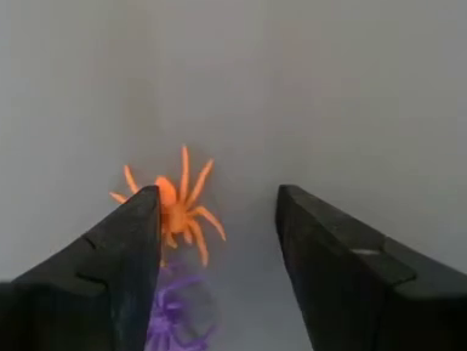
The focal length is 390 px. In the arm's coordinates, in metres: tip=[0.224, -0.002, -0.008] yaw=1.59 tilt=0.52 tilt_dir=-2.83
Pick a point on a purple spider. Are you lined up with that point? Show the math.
Purple spider: at (180, 311)
Where the gripper would land: (222, 206)
Error right in the picture ≈ -0.012 m
Error up in the picture ≈ -0.029 m
Picture right, in the arm's axes = (cos(yaw), sin(yaw)) = (cos(1.59), sin(1.59)) = (-0.019, 1.000)
Picture up, in the arm's axes = (-sin(yaw), cos(yaw)) = (-1.000, -0.019)
Move = error right · picture right + error up · picture up = -0.012 · (-0.019, 1.000) + (-0.029) · (-1.000, -0.019) = (0.029, -0.011) m
New position = tip + move = (0.224, -0.002) + (0.029, -0.011) = (0.253, -0.013) m
Distance to move = √(0.029² + (-0.011)²) = 0.031 m
Lined up (within 0.02 m)? 0.031 ≥ 0.02, so no
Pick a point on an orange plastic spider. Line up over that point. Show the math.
Orange plastic spider: at (175, 204)
Where the gripper would land: (222, 206)
Error right in the picture ≈ -0.013 m
Error up in the picture ≈ 0.000 m
Picture right, in the arm's axes = (cos(yaw), sin(yaw)) = (cos(1.59), sin(1.59)) = (-0.019, 1.000)
Picture up, in the arm's axes = (-sin(yaw), cos(yaw)) = (-1.000, -0.019)
Move = error right · picture right + error up · picture up = -0.013 · (-0.019, 1.000) + 0.000 · (-1.000, -0.019) = (0.000, -0.013) m
New position = tip + move = (0.224, -0.002) + (0.000, -0.013) = (0.224, -0.015) m
Distance to move = √(0.000² + (-0.013)²) = 0.013 m
Already lined up (within 0.02 m)? 0.013 < 0.02, so yes
